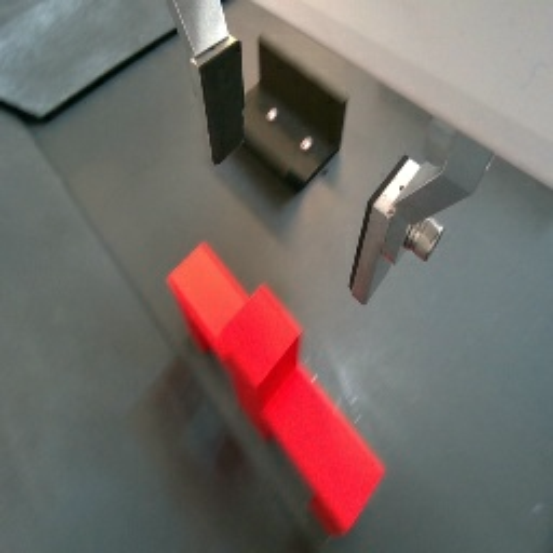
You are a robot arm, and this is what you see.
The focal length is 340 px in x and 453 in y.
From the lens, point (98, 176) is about 35.6 cm away.
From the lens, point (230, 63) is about 13.5 cm away.
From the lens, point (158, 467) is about 19.4 cm away.
